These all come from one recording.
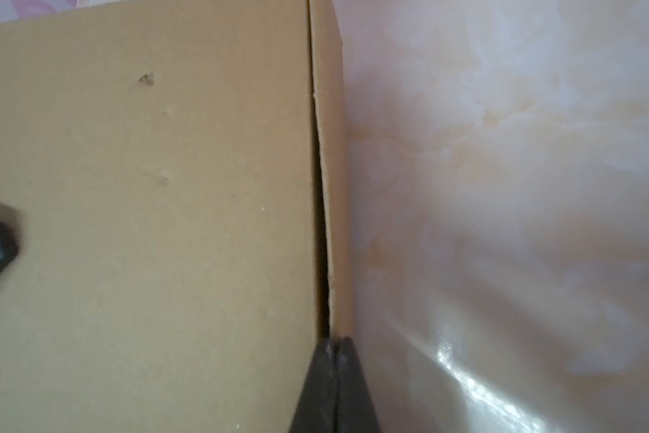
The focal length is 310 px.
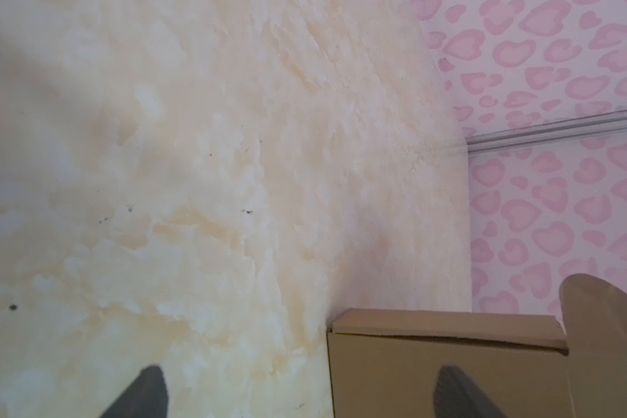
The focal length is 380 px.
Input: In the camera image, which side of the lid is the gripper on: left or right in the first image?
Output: Right
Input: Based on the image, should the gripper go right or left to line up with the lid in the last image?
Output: Right
